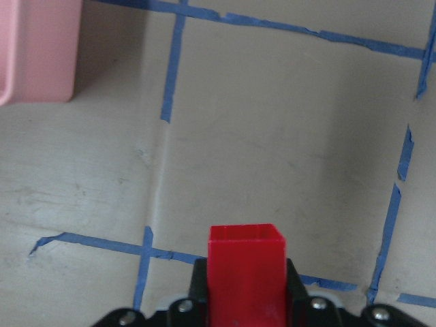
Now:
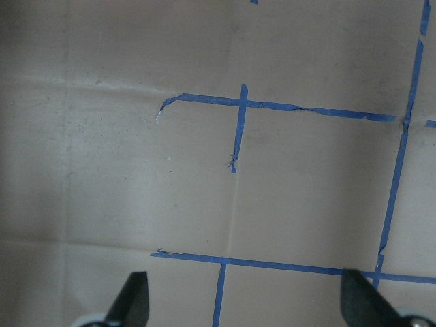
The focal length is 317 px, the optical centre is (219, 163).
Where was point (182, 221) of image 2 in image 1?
out of view
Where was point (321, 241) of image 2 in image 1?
out of view
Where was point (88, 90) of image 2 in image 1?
out of view
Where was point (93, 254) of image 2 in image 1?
out of view
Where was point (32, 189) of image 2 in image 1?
out of view
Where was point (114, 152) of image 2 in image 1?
[13, 295]
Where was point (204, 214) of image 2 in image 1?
out of view
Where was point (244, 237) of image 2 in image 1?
out of view
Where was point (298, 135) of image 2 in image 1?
hidden
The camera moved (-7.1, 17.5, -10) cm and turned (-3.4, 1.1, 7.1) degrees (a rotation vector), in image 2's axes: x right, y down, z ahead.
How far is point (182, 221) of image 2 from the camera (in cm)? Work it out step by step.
In image 1: out of view, so can't triangulate
Depth ≈ 48.1 cm
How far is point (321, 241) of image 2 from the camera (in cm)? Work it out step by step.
In image 1: out of view, so can't triangulate
Depth ≈ 48.6 cm
